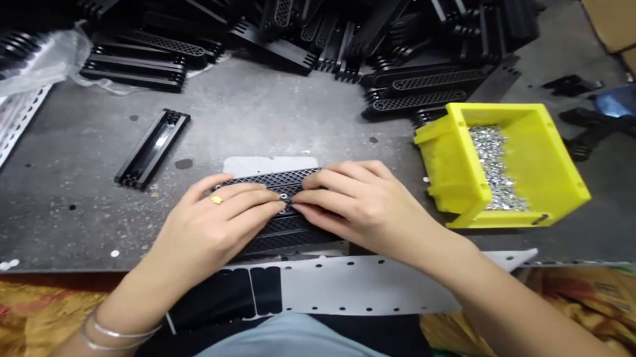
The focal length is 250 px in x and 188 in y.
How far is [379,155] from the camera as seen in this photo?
14.44 inches

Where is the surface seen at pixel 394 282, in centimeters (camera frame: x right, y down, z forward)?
(8.3, 16.0, 35.0)

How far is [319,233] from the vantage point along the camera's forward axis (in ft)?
0.924

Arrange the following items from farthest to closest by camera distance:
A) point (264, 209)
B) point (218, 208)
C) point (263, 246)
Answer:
point (263, 246) > point (264, 209) > point (218, 208)

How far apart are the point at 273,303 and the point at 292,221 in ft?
0.568

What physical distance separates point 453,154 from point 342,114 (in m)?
0.145

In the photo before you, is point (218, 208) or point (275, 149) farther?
point (275, 149)

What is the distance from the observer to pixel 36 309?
0.269m

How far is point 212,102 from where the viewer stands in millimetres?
309

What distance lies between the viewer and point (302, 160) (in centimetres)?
33.2

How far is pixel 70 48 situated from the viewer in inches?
8.50

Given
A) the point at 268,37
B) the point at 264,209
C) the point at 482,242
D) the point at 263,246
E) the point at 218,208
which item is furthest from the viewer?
the point at 482,242

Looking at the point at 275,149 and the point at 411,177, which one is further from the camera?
the point at 411,177

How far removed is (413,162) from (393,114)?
9.4cm

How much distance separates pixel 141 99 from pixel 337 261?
0.360 metres

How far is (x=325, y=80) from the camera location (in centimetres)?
37.2

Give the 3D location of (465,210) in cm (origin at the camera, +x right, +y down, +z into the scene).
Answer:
(14.8, 4.1, 31.8)

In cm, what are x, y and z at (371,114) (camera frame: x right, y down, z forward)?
(7.2, -12.2, 37.6)

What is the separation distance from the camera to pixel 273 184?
0.276 m

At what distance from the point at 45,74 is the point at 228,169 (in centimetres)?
23.9

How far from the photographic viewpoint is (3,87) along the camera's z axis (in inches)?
6.80

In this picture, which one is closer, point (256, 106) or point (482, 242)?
point (256, 106)

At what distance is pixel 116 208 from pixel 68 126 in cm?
15.6
